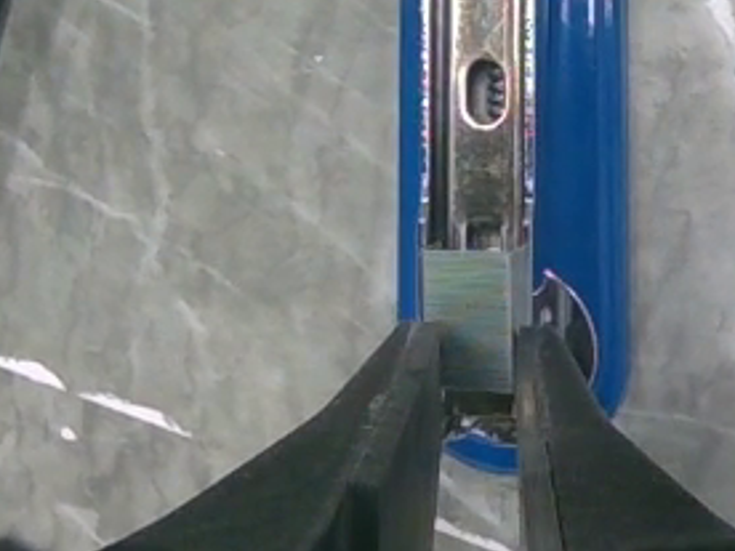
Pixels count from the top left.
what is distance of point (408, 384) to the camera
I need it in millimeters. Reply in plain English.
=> Point (408, 384) has a depth from the camera of 120 millimeters.
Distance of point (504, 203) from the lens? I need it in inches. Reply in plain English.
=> The distance between the lens and point (504, 203) is 5.9 inches.
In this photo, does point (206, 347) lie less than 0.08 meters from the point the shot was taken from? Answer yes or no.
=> No.
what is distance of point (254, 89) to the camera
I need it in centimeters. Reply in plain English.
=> In this image, the depth of point (254, 89) is roughly 19.6 centimeters.
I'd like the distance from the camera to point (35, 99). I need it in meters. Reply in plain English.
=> From the viewpoint of this photo, point (35, 99) is 0.208 meters away.
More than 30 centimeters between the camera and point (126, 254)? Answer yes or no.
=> No.
